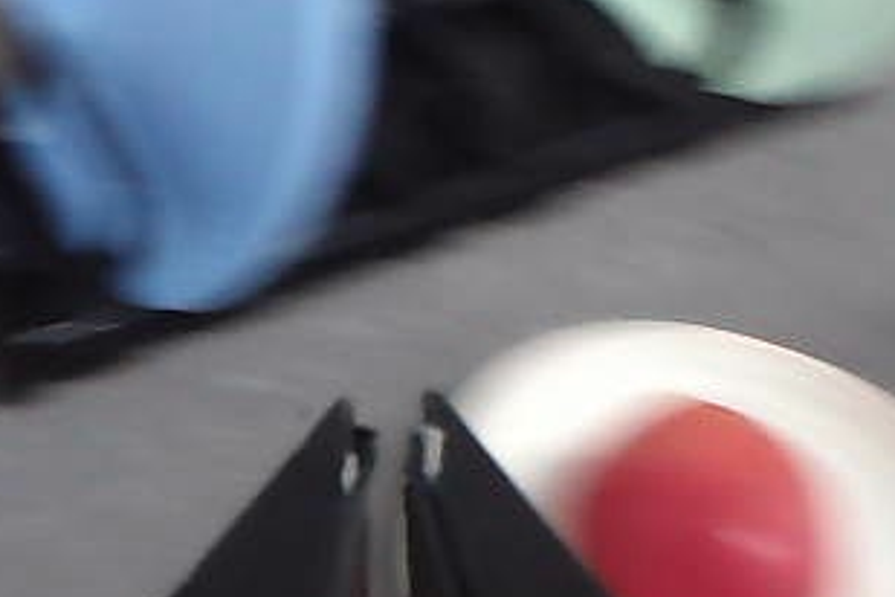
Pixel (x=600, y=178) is 0.0 in above the table.
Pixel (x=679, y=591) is 2.5 in above the table.
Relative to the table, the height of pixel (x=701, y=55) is 1.5 in.
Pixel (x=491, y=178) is 0.9 in above the table.
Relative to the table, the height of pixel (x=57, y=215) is 1.1 in.
